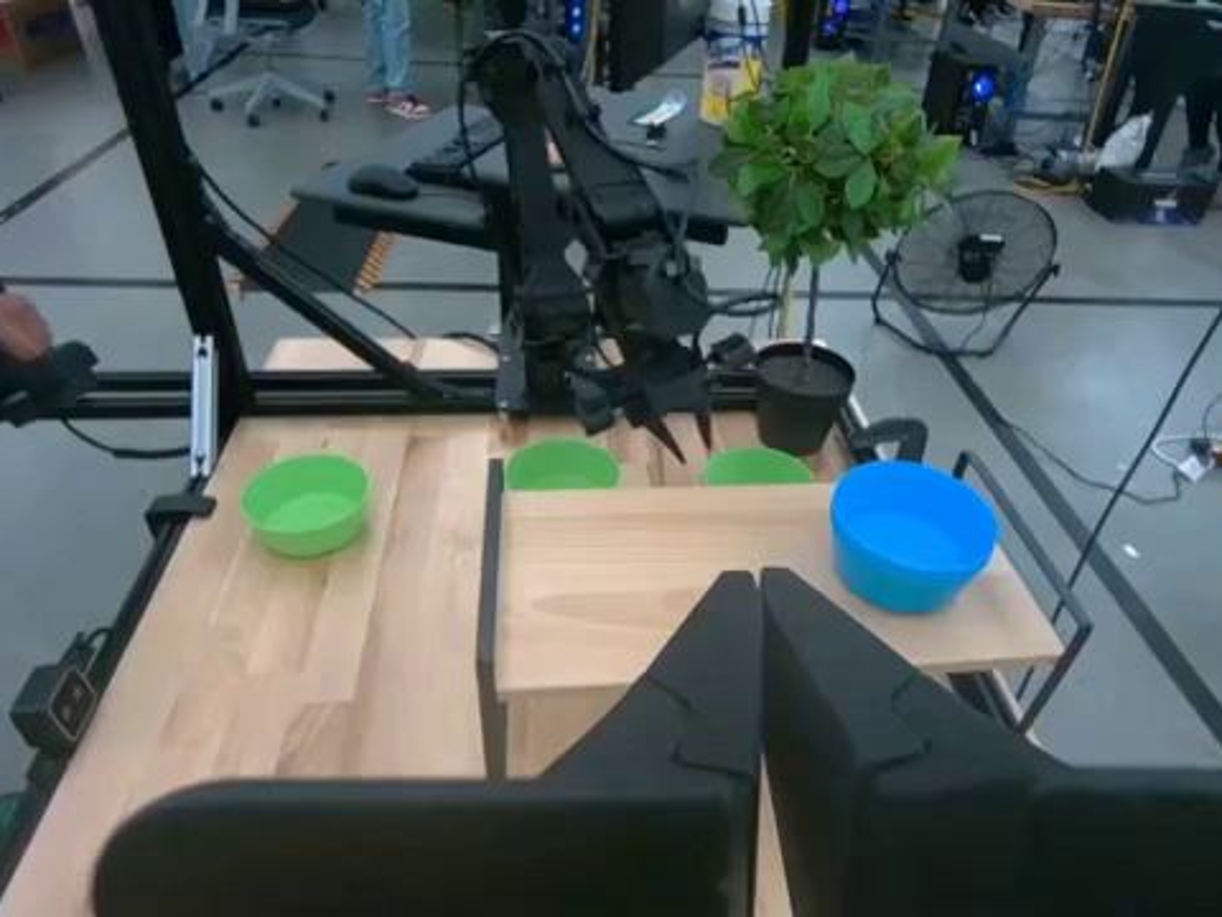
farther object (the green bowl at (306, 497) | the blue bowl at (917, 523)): The green bowl.
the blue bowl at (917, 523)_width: 4.5 inches.
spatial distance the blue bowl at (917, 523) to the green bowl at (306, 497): 23.3 inches.
